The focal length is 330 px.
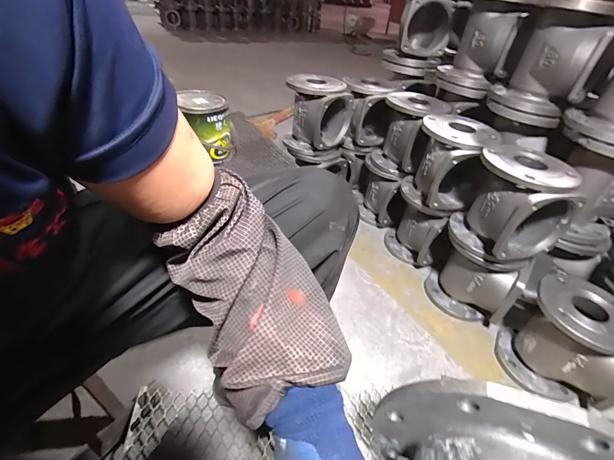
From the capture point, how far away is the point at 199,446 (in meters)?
0.560

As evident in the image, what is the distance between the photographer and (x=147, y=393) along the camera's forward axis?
0.587 m

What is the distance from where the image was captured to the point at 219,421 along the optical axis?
59.4 cm

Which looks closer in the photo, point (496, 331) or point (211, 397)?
point (211, 397)

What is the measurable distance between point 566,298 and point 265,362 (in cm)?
68.7

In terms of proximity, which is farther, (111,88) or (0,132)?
(111,88)

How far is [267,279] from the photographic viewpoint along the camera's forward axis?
0.289m

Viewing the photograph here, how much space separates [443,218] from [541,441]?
1.895 feet

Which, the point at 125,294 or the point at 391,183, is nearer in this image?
the point at 125,294

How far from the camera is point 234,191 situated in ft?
0.966

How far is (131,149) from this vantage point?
20.0 cm

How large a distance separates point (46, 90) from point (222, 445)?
60.3 centimetres

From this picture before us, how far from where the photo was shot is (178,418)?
1.916 ft

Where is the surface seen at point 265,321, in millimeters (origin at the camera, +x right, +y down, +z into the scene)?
(-33, 73, 259)

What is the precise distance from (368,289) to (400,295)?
88mm

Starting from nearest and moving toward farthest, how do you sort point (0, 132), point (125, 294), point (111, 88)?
point (0, 132) → point (111, 88) → point (125, 294)

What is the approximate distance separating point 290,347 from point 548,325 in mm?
648

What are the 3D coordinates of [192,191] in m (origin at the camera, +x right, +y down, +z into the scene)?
(-0.089, -0.030, 0.254)

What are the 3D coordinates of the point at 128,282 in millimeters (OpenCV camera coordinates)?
(-190, 56, 349)

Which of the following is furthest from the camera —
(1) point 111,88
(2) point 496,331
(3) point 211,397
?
(2) point 496,331

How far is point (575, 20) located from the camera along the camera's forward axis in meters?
0.649

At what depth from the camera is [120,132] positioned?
191 mm

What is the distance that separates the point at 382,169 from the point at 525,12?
0.487 m
